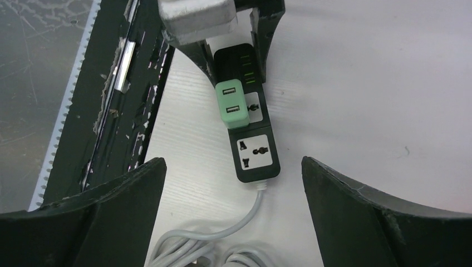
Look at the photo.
(1) How far must the end effector move forward until its tips are level with the green plug?
Solution: about 9cm
